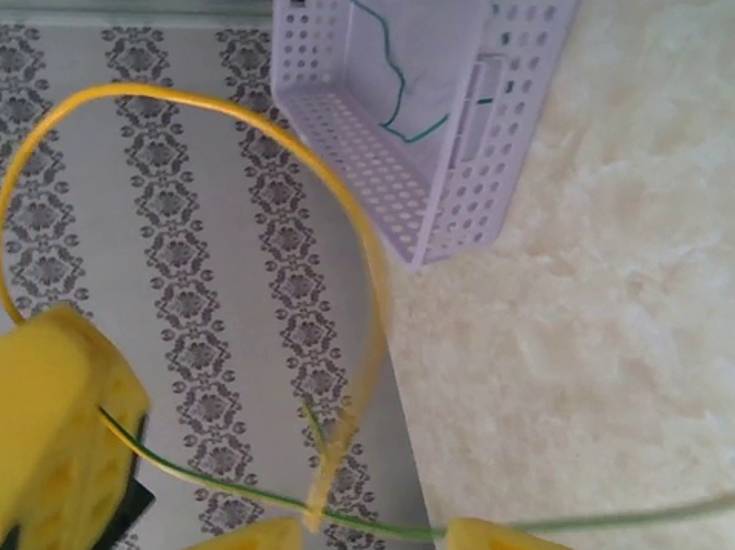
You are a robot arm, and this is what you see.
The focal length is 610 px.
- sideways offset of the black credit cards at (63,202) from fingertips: not visible
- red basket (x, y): no red basket in view
